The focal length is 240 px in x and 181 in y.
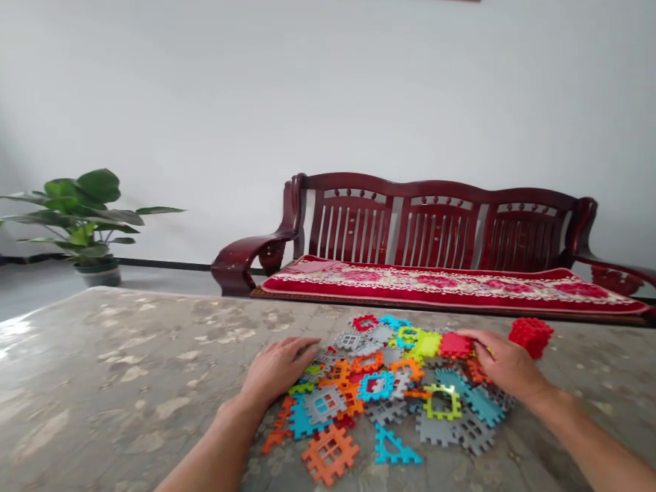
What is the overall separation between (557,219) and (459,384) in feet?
4.790

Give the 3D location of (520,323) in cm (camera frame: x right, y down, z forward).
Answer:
(38.3, 21.0, 39.5)

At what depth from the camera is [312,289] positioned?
955mm

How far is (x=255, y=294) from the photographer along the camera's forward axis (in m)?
0.963

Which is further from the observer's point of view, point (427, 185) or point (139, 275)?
point (139, 275)

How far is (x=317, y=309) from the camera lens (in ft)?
2.014

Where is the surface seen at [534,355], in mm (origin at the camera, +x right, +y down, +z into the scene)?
(416, 302, 391)

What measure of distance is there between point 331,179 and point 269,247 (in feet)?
1.994

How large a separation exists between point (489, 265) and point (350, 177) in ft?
3.445

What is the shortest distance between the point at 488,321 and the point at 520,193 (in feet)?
3.673

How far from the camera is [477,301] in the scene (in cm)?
81.3

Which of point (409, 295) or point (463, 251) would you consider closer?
point (409, 295)

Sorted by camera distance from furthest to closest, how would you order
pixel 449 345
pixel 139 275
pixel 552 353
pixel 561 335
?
1. pixel 139 275
2. pixel 561 335
3. pixel 552 353
4. pixel 449 345

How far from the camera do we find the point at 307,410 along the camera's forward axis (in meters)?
0.330

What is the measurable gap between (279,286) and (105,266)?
149.4 cm

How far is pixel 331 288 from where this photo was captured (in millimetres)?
945

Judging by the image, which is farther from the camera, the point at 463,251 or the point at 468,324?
the point at 463,251

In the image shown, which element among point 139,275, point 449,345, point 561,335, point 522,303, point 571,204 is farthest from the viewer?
point 139,275

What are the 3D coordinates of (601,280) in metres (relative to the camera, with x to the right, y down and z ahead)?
(1.372, 0.235, 0.899)

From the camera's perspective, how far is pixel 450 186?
1210 mm

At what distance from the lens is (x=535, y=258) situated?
1.147 metres

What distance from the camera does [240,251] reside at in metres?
0.998

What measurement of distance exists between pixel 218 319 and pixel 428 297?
0.672 meters
